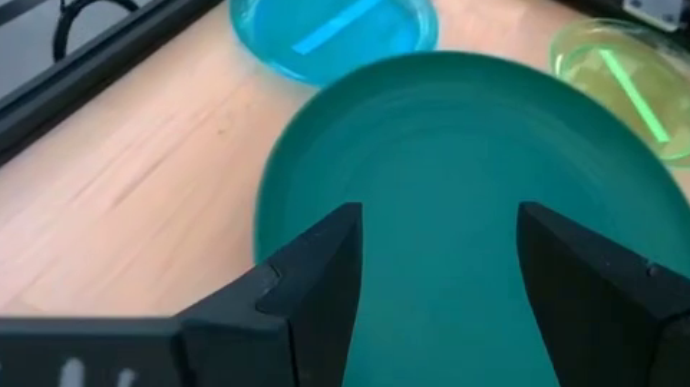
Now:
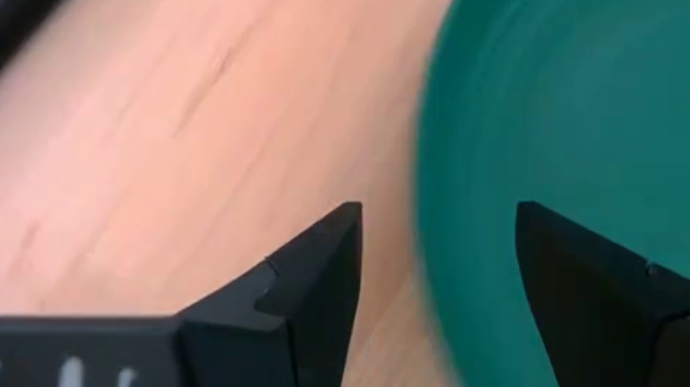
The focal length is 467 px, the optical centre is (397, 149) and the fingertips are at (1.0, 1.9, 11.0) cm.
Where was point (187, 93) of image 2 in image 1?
[117, 190]
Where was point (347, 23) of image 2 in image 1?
[227, 155]
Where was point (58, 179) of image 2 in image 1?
[12, 243]
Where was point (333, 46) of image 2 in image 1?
[217, 167]
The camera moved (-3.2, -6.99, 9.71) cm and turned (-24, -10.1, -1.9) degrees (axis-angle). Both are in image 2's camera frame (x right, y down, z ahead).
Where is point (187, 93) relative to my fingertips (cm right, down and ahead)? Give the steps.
In image 1: (117, 190)
Lens distortion: small
With the camera's turn undone = (117, 190) rotated by (24, 10.1, 1.9) degrees = (210, -15)
Disparity in y = -15 - 93 = -108 px
Pixels from centre = -15 - 149 = -164 px
Depth = (focal length × move down - pixels from centre × move ahead) / disparity = (467 × (-6.99) - (-164) × 9.71) / (-108) = (-3264.33 - (-1592.44)) / (-108) = -1671.89 / (-108) = 15.5 cm
Right of the camera = (x - centre x) × depth / focal length = (187 - 397) × 15.5 / 467 = -7.0 cm
Down from the camera = (y - centre y) × depth / focal length = (93 - 149) × 15.5 / 467 = -1.9 cm
From the fingertips = (right, down, depth) - fingertips = (-7.0, -1.9, 15.5) - (1.0, 1.9, 11.0) = (-8.0, -3.8, 4.5) cm
Between the fingers? no
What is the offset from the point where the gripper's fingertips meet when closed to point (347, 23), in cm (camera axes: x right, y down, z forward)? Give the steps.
In image 1: (227, 155)
Lens distortion: small
With the camera's turn undone = (227, 155) rotated by (24, 10.1, 1.9) degrees = (309, -52)
Disparity in y = -52 - 23 = -75 px
Pixels from centre = -52 - 149 = -201 px
Depth = (focal length × move down - pixels from centre × move ahead) / disparity = (467 × (-6.99) - (-201) × 9.71) / (-75) = (-3264.33 - (-1951.71)) / (-75) = -1312.62 / (-75) = 17.5 cm
Right of the camera = (x - centre x) × depth / focal length = (347 - 397) × 17.5 / 467 = -1.9 cm
Down from the camera = (y - centre y) × depth / focal length = (23 - 149) × 17.5 / 467 = -4.7 cm
From the fingertips = (right, down, depth) - fingertips = (-1.9, -4.7, 17.5) - (1.0, 1.9, 11.0) = (-2.9, -6.6, 6.5) cm
Between the fingers? no
